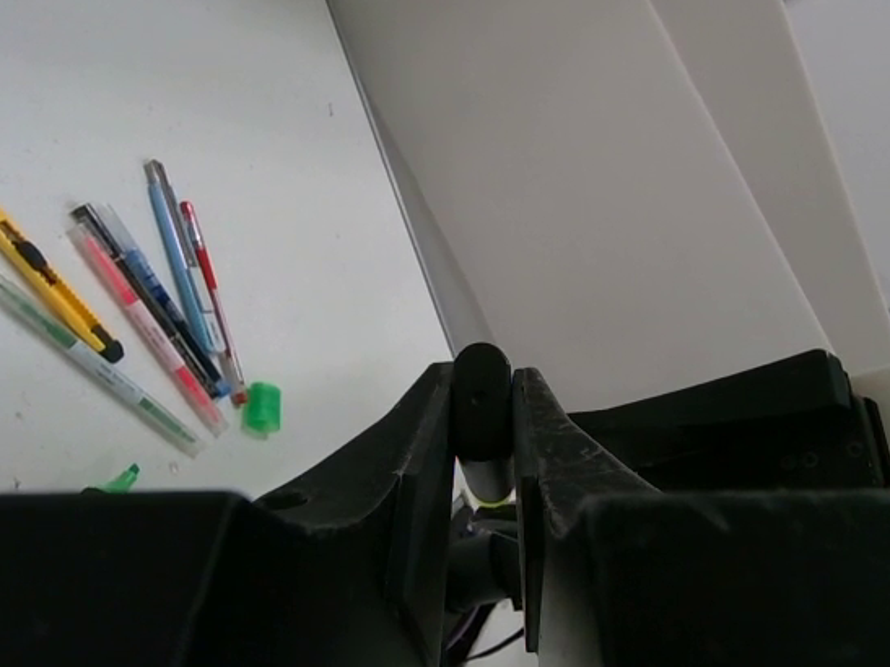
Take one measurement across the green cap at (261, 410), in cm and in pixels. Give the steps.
Physical size ≈ 3.5 cm
Opposite edges: (261, 383), (261, 431)
Apparent size = 431 - 383 = 48 px
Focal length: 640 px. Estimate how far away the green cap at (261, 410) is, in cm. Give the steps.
Distance = focal length × physical size / apparent size = 640 × 3.5 / 48 = 46.7 cm
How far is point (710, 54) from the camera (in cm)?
84.3
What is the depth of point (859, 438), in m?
0.197
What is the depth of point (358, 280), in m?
0.667
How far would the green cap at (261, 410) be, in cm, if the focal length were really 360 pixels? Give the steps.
Distance = focal length × physical size / apparent size = 360 × 3.5 / 48 = 26.2 cm
